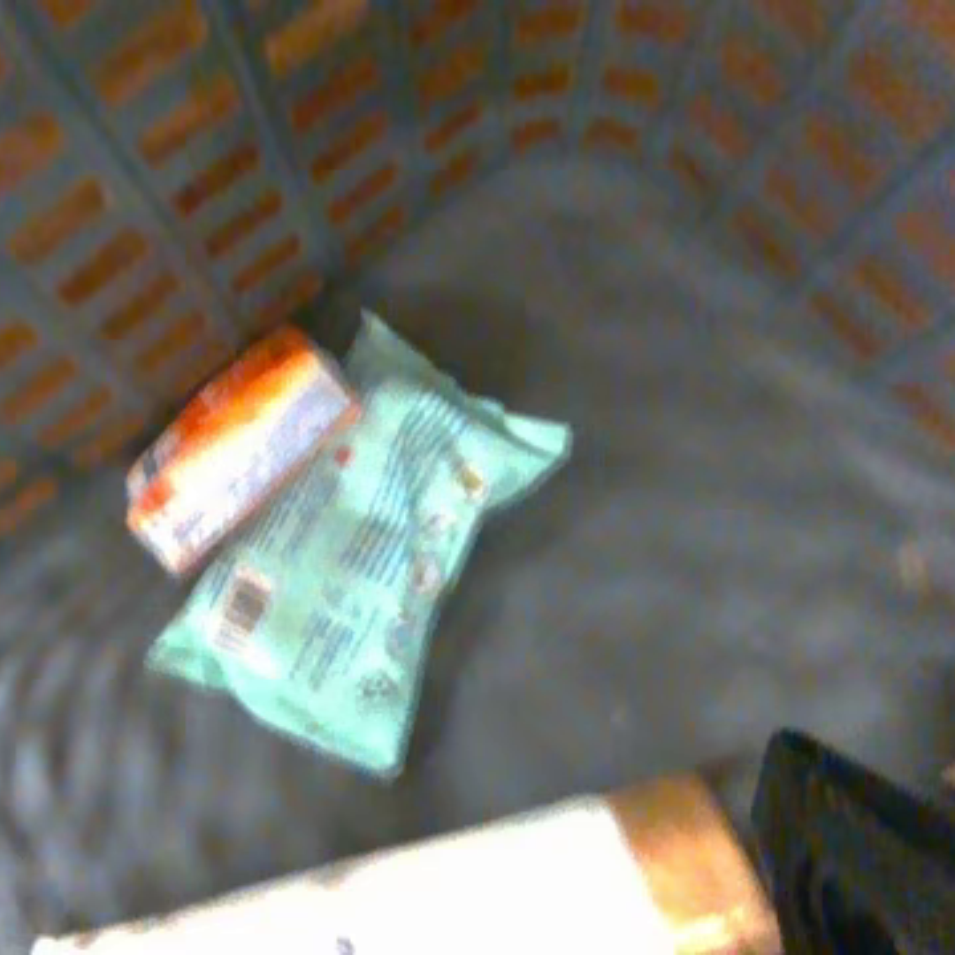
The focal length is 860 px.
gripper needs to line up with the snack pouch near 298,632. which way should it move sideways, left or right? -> Left.
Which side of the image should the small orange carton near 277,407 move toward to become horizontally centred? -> Right.
